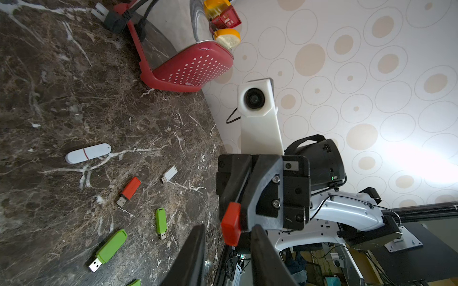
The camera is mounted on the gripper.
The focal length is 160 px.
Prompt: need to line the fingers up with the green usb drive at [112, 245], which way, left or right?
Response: left

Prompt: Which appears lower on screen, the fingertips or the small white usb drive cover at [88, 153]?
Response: The fingertips

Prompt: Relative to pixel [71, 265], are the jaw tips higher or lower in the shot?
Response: Higher

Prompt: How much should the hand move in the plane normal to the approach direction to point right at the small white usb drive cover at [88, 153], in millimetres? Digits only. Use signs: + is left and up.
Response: (209, -34)

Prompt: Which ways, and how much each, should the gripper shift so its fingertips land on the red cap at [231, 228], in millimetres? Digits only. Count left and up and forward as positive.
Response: (-2, 8, -3)

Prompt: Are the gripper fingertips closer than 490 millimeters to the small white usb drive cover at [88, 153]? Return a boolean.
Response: True

